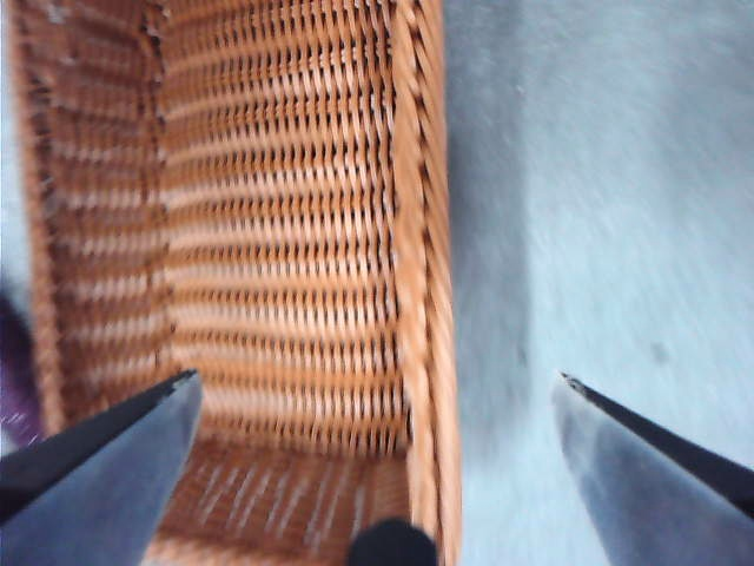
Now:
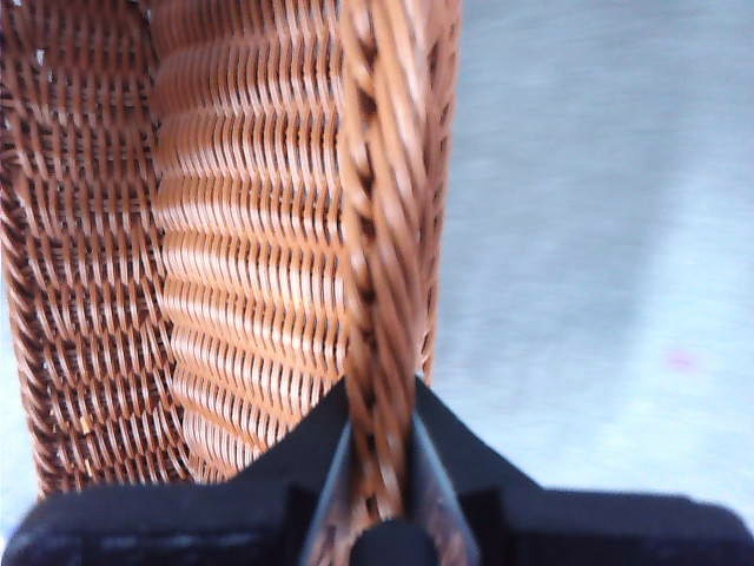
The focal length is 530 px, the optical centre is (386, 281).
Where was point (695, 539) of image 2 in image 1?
on the gripper
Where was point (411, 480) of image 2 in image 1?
on the gripper
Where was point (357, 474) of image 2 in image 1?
on the gripper
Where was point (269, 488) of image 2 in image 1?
on the gripper
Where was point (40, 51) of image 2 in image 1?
out of view
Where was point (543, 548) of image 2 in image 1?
on the gripper
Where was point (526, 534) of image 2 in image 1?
on the gripper
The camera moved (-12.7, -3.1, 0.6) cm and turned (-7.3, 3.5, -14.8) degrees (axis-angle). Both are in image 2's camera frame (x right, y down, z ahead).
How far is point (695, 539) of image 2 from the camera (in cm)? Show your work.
Match in image 1: it moves with the camera, so can't triangulate
Depth ≈ 5.4 cm
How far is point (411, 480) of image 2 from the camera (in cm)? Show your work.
Match in image 1: it moves with the camera, so can't triangulate
Depth ≈ 9.2 cm
